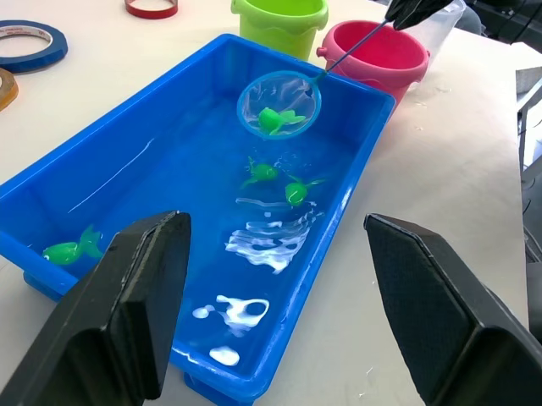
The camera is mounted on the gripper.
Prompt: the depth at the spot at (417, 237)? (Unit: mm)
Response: Looks like 74 millimeters.

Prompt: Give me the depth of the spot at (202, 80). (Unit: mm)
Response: Estimated at 315 millimeters.

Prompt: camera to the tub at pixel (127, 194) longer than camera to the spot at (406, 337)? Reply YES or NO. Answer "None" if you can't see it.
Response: YES

